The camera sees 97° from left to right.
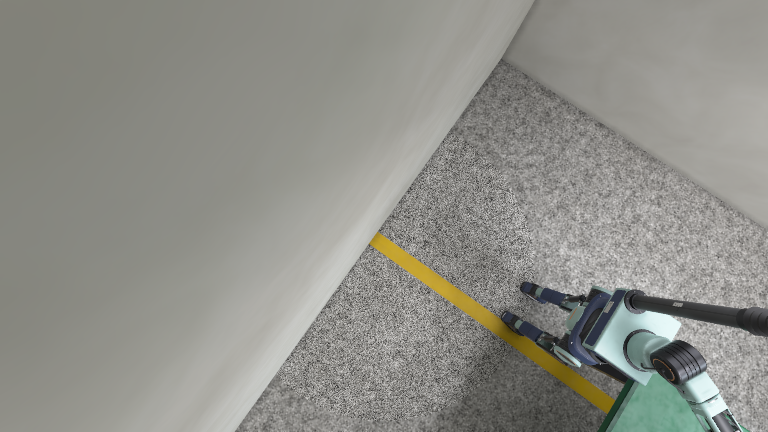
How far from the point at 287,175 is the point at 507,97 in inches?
95.71

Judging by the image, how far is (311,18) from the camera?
26.0 centimetres

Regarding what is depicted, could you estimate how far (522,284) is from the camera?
7.493 ft

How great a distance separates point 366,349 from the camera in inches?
88.46

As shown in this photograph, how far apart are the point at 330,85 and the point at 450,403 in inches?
91.68

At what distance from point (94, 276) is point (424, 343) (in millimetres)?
2221

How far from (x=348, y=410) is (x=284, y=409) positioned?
40.9 centimetres

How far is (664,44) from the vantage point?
5.644 feet

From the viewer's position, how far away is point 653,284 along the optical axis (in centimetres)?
230.1

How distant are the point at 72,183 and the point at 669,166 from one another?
3113mm

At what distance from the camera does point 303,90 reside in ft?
1.04

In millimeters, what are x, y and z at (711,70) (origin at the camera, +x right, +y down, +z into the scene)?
(1606, -713, 1689)

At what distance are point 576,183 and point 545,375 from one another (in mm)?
1300

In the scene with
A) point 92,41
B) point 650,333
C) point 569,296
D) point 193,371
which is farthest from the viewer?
point 569,296

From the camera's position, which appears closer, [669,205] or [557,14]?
[557,14]

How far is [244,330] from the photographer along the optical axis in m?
0.70

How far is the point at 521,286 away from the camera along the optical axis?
2.28 m

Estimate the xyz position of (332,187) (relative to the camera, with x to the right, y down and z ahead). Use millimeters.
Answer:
(-92, -51, 614)

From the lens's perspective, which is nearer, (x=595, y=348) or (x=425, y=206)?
(x=595, y=348)

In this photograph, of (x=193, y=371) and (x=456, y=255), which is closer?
(x=193, y=371)

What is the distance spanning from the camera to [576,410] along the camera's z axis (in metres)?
2.20

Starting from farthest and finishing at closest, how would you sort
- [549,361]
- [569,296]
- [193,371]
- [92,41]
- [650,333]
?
[549,361] → [569,296] → [650,333] → [193,371] → [92,41]

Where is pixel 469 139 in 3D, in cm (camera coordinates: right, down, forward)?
(60.3, -54.0, 243.0)
